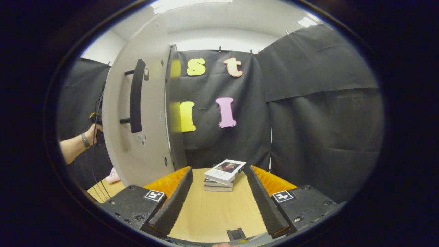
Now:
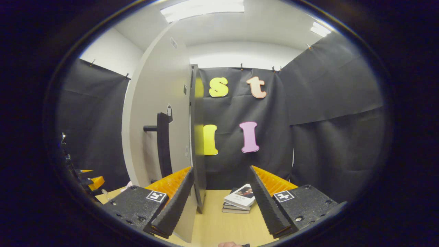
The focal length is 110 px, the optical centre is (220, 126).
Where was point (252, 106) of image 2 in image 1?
[228, 83]
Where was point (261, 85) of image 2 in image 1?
[238, 65]
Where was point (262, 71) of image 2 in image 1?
[240, 53]
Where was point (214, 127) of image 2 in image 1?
[191, 103]
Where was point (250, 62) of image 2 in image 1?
[229, 45]
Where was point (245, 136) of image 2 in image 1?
[222, 111]
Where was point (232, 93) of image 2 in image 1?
[209, 72]
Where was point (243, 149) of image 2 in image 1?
[220, 124]
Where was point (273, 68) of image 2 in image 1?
[251, 51]
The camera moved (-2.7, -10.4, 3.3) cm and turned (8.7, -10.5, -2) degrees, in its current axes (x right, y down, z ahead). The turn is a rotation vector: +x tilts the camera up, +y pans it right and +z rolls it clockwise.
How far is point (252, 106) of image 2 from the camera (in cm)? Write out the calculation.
Same point in image 1: (228, 83)
Lens distortion: too large to triangulate
Depth by eye ≈ 111.1 cm
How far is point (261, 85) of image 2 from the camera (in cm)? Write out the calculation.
Same point in image 1: (238, 65)
Lens distortion: too large to triangulate
Depth by eye ≈ 114.6 cm
